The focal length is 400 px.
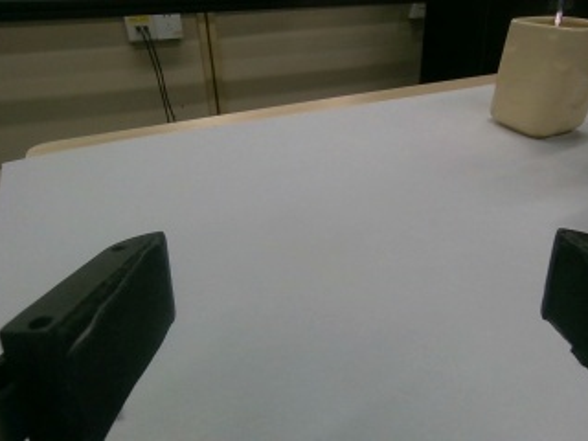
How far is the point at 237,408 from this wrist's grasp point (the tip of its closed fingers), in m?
0.111

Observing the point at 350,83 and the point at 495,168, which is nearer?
the point at 495,168

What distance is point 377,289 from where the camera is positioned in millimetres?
238

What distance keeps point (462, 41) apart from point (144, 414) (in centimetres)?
144.1

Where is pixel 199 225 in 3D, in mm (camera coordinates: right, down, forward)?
(-69, 3, 298)

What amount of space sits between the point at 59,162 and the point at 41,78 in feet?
3.629

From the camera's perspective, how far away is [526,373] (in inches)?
7.34

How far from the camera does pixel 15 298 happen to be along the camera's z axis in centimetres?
24.3

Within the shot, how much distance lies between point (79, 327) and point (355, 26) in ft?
5.878

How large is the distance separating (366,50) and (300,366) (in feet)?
5.710

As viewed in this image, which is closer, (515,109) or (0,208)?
(0,208)

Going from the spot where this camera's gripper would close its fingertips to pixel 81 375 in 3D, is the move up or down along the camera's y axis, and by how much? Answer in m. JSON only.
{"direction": "down", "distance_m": 0.017}

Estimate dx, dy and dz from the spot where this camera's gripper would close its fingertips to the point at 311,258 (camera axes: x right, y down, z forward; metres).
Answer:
(-0.005, 0.017, 0.151)

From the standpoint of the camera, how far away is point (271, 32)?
1511 mm

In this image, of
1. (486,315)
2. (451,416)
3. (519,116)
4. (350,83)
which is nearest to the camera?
(451,416)

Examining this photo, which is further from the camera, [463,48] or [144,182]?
[463,48]

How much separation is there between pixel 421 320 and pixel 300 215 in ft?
0.406

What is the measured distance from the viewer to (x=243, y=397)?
0.185 metres

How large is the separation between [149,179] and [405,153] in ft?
0.785

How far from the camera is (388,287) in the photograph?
0.239m

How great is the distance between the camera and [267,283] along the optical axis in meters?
0.246

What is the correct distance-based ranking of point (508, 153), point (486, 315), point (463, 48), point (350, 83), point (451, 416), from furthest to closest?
1. point (350, 83)
2. point (463, 48)
3. point (508, 153)
4. point (486, 315)
5. point (451, 416)

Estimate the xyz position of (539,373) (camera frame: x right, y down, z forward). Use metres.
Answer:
(0.120, 0.075, 0.186)

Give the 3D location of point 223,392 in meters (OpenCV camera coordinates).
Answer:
(-0.033, 0.080, 0.188)

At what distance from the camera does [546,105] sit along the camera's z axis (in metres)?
0.389

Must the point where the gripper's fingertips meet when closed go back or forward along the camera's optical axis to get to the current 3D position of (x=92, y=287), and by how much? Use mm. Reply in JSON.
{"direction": "back", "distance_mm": 42}

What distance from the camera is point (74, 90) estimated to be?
132.2 cm
